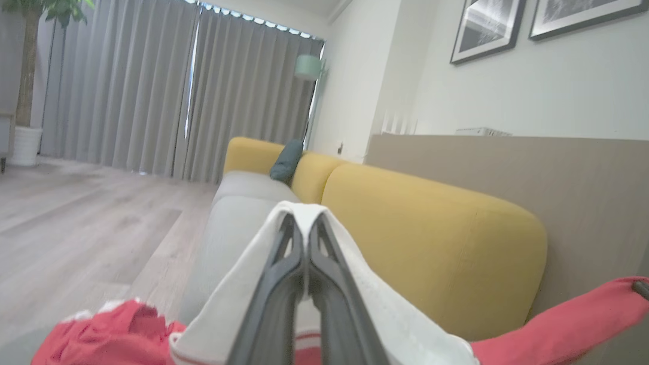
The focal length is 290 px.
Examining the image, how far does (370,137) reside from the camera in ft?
6.750

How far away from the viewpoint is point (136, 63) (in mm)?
3237

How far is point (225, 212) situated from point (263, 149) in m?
1.645

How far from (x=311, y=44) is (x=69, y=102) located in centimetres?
294.1

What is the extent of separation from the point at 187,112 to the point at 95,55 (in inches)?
45.25

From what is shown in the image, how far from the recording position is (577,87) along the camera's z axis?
1.128m

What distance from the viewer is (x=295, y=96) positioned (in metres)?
3.805

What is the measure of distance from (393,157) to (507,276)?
41.46 inches

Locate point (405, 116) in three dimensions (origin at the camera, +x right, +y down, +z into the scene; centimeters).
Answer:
(56.6, -45.7, 210.6)

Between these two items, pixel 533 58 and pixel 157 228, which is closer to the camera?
pixel 533 58

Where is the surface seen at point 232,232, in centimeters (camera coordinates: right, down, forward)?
(-32.6, 17.8, 101.4)

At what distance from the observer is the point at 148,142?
3.380 m

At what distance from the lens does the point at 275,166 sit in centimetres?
264.4

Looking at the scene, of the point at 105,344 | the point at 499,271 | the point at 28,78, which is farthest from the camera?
the point at 28,78

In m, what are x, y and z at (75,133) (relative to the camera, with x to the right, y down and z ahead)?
(-2.885, -0.574, 3.142)

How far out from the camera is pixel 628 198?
2.267 feet

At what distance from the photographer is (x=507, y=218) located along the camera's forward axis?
29.73 inches

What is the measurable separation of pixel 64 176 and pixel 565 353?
335.8cm

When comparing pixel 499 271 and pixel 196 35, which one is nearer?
pixel 499 271

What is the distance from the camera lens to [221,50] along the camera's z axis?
3.485 meters

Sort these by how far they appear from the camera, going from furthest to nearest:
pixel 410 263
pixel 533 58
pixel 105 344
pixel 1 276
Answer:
1. pixel 533 58
2. pixel 1 276
3. pixel 410 263
4. pixel 105 344

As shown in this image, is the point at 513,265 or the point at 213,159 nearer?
the point at 513,265

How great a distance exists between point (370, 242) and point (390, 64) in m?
1.399
